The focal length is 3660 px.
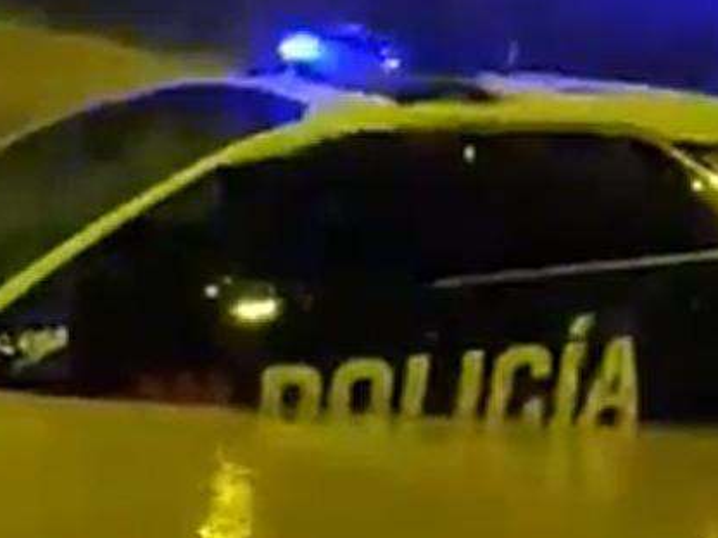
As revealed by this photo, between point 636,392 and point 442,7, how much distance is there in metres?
10.6

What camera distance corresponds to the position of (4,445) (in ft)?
30.8

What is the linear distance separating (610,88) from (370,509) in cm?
180

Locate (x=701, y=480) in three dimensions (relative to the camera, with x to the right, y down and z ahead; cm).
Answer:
(92, 57, 995)

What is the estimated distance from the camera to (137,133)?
9.95 m

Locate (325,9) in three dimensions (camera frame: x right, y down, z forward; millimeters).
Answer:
(-196, -1503, 21244)

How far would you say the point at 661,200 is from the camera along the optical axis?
33.1ft

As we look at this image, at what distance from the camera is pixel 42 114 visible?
20019mm

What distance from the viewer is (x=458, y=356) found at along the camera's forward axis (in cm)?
968

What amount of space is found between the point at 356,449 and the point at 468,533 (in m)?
0.43

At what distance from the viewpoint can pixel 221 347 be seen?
9.48 meters

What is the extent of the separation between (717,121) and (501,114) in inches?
27.1

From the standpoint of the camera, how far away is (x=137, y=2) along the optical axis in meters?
22.4

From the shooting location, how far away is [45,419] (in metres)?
9.43

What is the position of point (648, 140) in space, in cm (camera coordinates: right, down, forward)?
(80, -35, 1016)

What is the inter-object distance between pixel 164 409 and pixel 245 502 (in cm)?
36

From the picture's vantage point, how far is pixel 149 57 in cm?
2124
